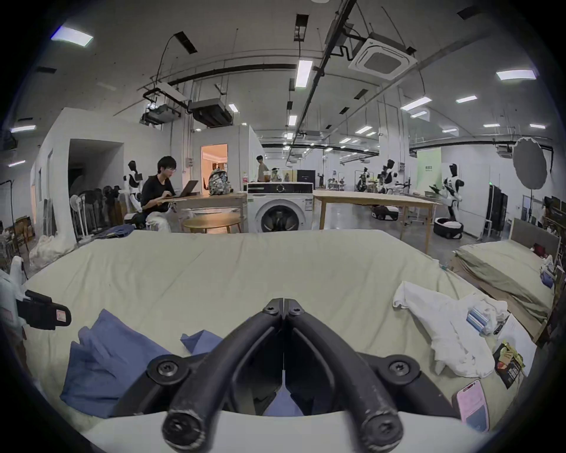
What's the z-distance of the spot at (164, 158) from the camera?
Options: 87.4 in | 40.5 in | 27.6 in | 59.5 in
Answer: 59.5 in
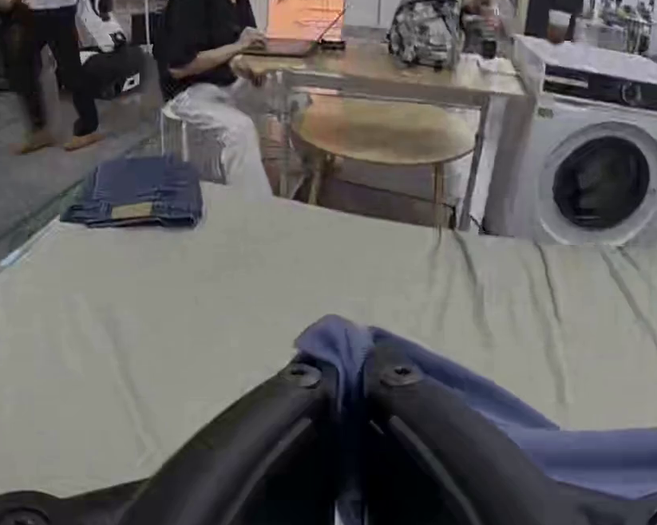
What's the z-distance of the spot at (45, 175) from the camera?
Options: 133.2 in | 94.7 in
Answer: 94.7 in
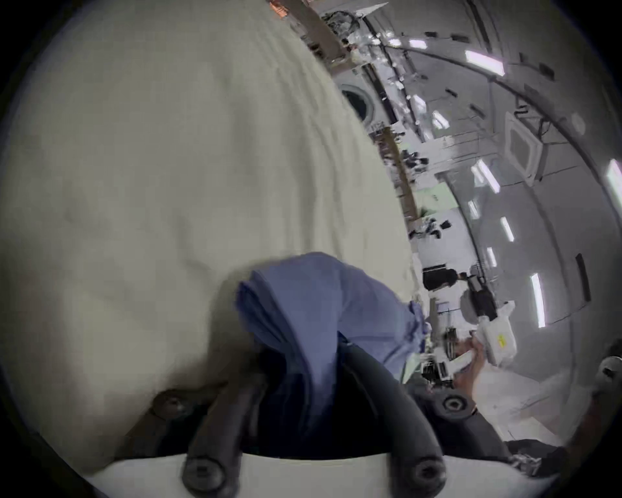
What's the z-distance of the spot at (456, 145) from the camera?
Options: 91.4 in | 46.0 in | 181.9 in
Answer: 181.9 in
